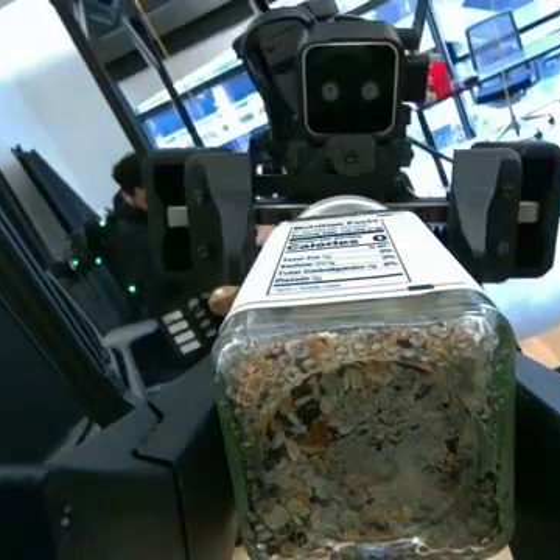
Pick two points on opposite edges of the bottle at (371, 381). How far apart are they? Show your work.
Actual size ≈ 4.3 cm
Edge pixels: (215, 383), (514, 381)
Size in the image = √((514 - 215)² + (383 - 381)²) = 299 px
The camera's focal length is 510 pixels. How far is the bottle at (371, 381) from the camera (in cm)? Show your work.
Depth = focal length × actual size / size in the image = 510 × 4.3 / 299 = 7.3 cm
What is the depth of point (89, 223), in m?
1.802
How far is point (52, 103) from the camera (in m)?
3.457
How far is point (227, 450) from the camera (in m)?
0.074
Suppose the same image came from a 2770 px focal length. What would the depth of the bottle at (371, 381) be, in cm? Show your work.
Depth = focal length × actual size / size in the image = 2770 × 4.3 / 299 = 39.8 cm
